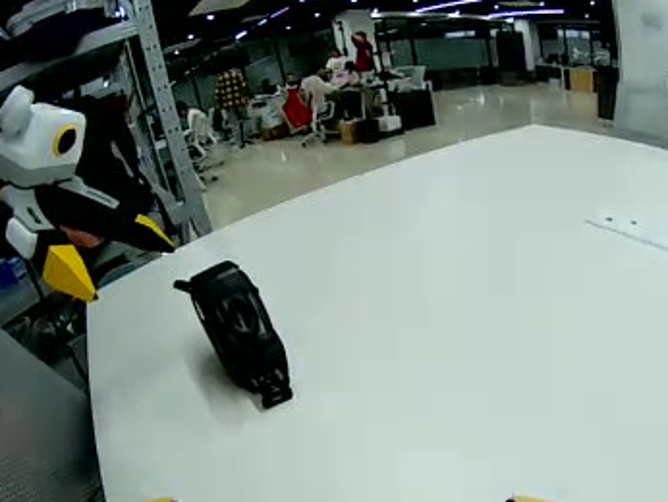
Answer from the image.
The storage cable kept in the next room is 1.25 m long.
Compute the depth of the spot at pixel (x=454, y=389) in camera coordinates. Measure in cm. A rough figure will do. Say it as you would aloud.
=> Twenty-six centimetres.
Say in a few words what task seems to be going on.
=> Robot arms handling a tabletop object
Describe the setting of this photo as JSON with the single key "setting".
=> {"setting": "open-plan office"}
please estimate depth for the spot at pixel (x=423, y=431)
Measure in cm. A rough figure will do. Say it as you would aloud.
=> Twenty-three centimetres.
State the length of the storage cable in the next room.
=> 1.25 m
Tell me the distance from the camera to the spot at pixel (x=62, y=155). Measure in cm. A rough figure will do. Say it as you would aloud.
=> Twenty-nine centimetres.
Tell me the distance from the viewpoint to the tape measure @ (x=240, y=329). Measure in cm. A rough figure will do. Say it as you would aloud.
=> Twenty-eight centimetres.
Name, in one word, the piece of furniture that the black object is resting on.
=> Table
